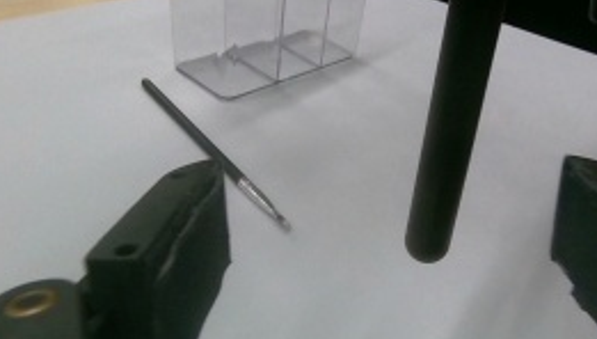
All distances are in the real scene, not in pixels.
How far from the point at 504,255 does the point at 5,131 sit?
25.4 centimetres

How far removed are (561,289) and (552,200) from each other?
0.07 m

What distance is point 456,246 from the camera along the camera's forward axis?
0.23 metres

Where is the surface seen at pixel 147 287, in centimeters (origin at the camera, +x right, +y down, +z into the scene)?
(-1.9, 1.5, 6.7)

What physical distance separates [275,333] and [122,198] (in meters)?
0.10

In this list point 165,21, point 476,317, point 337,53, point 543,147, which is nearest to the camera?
point 476,317

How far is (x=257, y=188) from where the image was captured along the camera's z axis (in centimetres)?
24.3

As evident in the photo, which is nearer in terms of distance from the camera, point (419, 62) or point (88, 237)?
point (88, 237)

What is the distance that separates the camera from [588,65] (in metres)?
0.42

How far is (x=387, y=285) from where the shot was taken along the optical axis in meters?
0.21

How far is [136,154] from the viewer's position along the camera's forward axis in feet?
0.85

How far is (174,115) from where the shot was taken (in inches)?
11.27

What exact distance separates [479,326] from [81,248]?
0.16 meters

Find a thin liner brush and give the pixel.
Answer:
(213,152)

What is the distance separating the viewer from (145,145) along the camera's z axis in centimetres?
26.6

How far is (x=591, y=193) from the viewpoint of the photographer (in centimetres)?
8.2

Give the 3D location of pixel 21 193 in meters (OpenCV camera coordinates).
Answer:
(-0.121, 0.010, 0.230)

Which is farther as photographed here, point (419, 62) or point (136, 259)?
point (419, 62)
